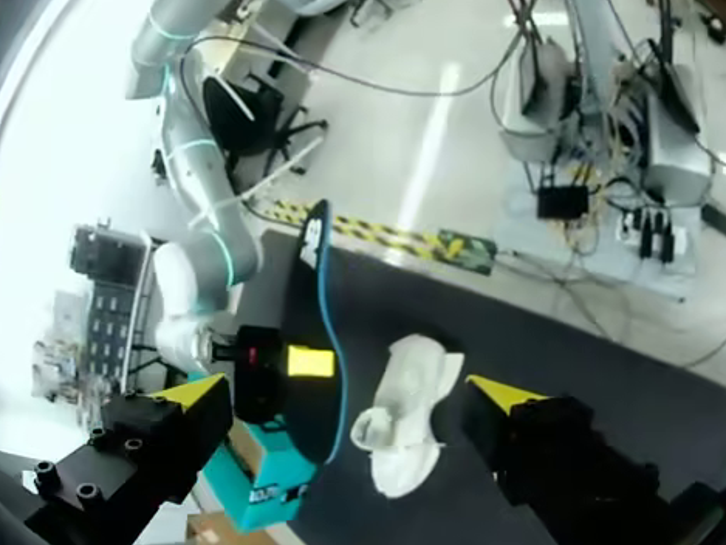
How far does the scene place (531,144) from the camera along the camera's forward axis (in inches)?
36.83

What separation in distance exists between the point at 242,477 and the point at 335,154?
1.889 metres

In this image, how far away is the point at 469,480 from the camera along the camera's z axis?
43.0 cm

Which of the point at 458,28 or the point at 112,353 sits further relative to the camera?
the point at 112,353

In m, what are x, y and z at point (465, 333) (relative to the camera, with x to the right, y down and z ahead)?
(0.165, 0.100, 0.505)

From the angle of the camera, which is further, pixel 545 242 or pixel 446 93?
pixel 446 93

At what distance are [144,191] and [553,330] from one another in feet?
10.110

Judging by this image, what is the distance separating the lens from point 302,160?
2265mm

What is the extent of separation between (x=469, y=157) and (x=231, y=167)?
2.343 m

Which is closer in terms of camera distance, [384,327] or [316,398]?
[316,398]

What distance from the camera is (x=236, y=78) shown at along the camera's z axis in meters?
2.153

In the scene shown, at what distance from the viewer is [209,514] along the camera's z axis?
158.1cm

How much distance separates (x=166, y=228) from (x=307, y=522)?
2831 millimetres

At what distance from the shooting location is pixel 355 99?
2040 millimetres

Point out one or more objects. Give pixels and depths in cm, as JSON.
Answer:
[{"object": "shoe", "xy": [407, 411], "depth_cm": 43.8}]

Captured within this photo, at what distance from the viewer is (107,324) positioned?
2.101 m

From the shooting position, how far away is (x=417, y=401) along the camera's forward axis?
44.2cm

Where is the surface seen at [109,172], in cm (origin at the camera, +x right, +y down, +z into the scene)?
(-218.8, -83.8, 209.9)
